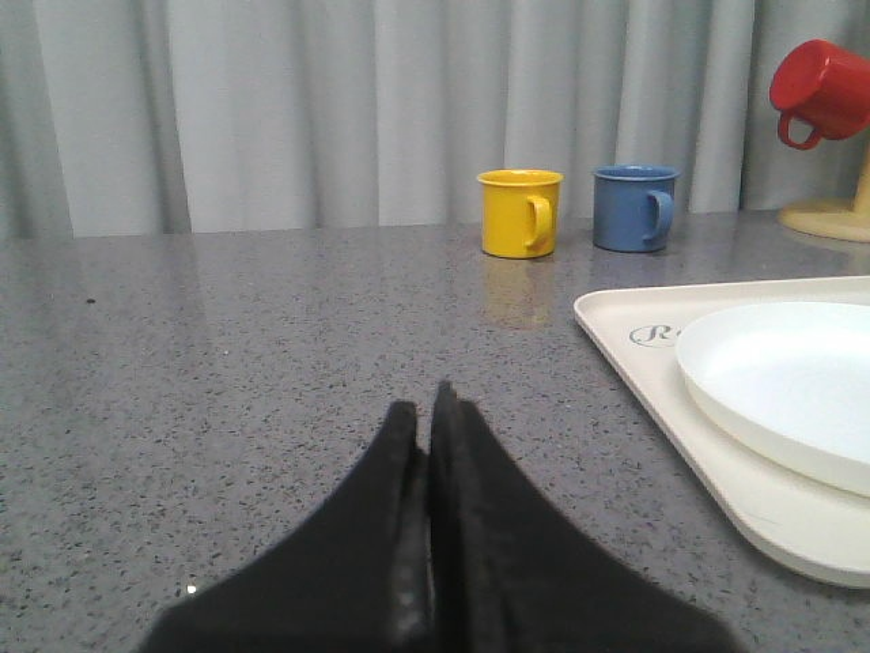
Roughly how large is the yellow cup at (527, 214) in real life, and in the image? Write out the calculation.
Physical size ~ 6.7 cm
Opposite edges: (483, 214), (556, 214)
Size in pixels = 556 - 483 = 73 px
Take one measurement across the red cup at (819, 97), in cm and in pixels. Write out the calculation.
Physical size ~ 9.3 cm
Opposite edges: (819, 40), (819, 140)
Size in pixels = 140 - 40 = 100 px
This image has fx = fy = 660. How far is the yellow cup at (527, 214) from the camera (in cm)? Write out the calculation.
Depth = focal length * physical size / size in pixels = 660 * 6.7 / 73 = 60.6 cm
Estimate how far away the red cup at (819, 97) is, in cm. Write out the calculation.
Depth = focal length * physical size / size in pixels = 660 * 9.3 / 100 = 61.4 cm
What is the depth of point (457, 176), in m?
0.732
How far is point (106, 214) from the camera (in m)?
0.698
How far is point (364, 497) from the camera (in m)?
0.085
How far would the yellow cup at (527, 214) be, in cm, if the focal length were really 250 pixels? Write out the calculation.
Depth = focal length * physical size / size in pixels = 250 * 6.7 / 73 = 22.9 cm
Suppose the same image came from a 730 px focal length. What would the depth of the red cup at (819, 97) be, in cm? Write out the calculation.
Depth = focal length * physical size / size in pixels = 730 * 9.3 / 100 = 67.9 cm
